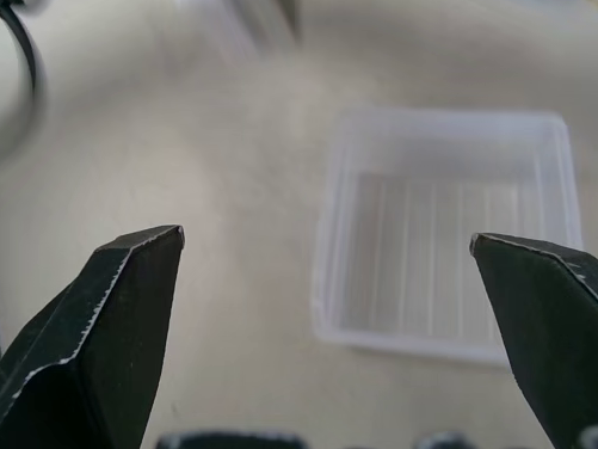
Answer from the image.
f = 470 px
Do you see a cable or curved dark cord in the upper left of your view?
Yes, a dark curved cord is visible in the upper left.
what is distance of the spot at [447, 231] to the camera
24.3 cm
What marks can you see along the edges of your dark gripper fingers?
The edges have pale, worn-looking scuff lines.
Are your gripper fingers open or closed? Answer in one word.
Open
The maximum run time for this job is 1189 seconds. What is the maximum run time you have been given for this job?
1189 seconds
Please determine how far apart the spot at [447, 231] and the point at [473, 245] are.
14.2 cm
